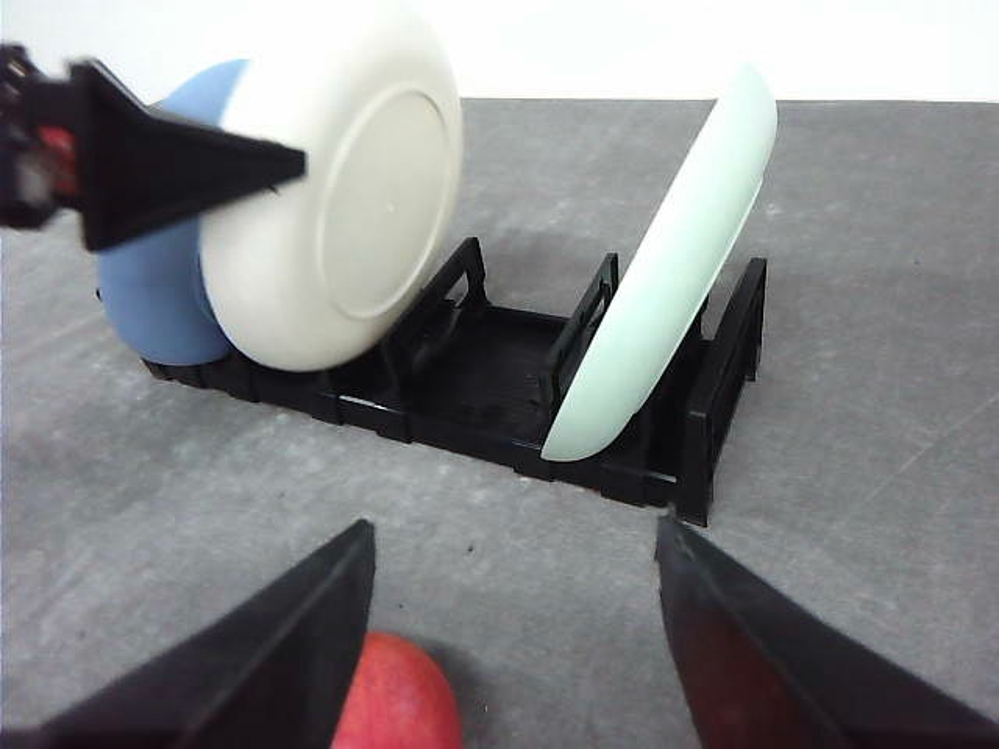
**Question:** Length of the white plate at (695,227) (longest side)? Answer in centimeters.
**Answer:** Roughly 16.7 centimeters.

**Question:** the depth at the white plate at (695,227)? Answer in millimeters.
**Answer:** Roughly 244 millimeters.

